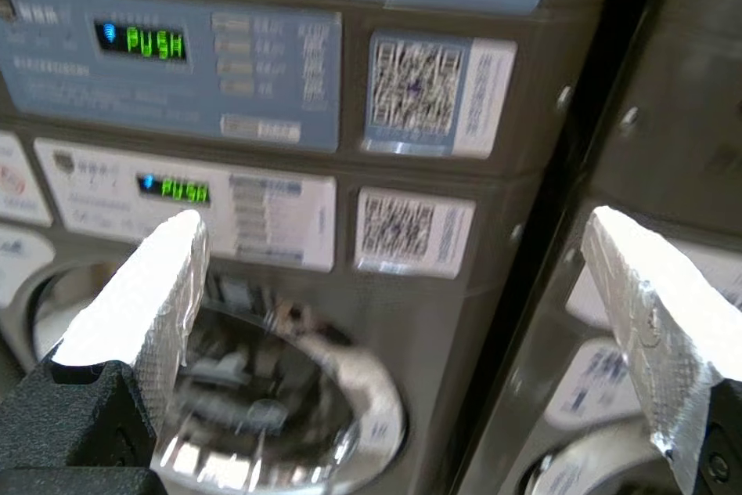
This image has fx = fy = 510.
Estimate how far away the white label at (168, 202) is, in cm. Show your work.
Actual size ≈ 27.8 cm
Edge pixels: (50, 187), (334, 225)
Size in the image = √((334 − 50)² + (225 − 187)²) = 287 px
Depth = focal length × actual size ÷ size in the image = 510 × 27.8 ÷ 287 = 49.4 cm
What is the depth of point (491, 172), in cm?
41.3
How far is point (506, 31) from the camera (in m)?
0.34
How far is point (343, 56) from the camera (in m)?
0.36
